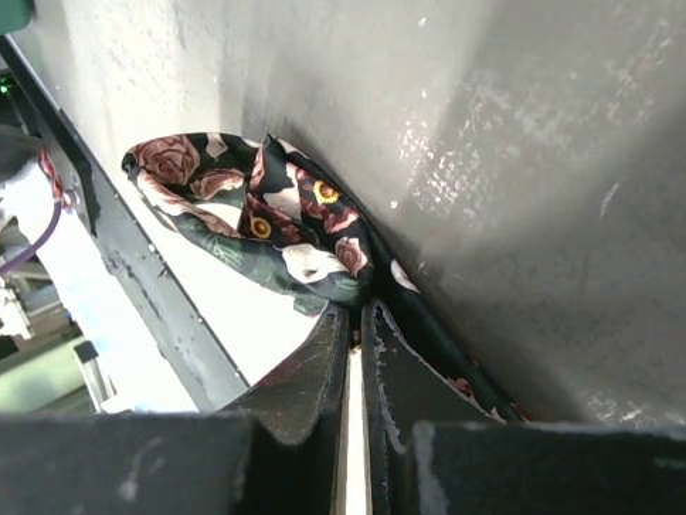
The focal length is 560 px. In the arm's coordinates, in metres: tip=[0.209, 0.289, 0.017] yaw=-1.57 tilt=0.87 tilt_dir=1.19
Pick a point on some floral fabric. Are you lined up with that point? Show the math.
Floral fabric: pixel (302, 240)
Where the gripper would land if it went straight down: (379, 295)
Offset right in the picture ≈ -0.014 m
Offset up in the picture ≈ 0.018 m
Picture right, in the arm's axes = (cos(yaw), sin(yaw)) = (cos(-1.57), sin(-1.57)) = (0.001, -1.000)
Picture up, in the arm's axes = (-sin(yaw), cos(yaw)) = (1.000, 0.001)
Move = offset right · picture right + offset up · picture up = -0.014 · (0.001, -1.000) + 0.018 · (1.000, 0.001) = (0.018, 0.014) m
Goal = tip + move = (0.209, 0.289) + (0.018, 0.014) = (0.227, 0.303) m
Distance to move = √(0.018² + 0.014²) = 0.023 m
Lined up (within 0.02 m)? 0.023 ≥ 0.02, so no
